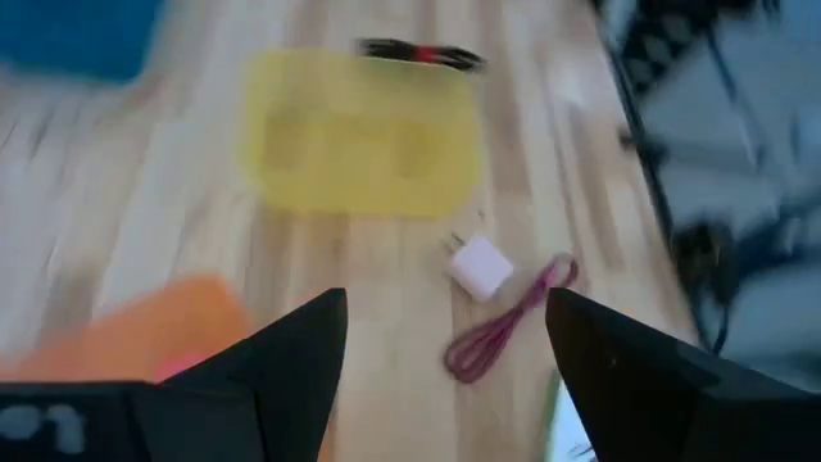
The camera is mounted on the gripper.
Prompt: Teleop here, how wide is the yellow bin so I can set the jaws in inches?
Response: ~5.2 inches

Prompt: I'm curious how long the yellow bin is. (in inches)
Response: ~8.8 inches

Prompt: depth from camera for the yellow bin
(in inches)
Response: ~15.9 inches

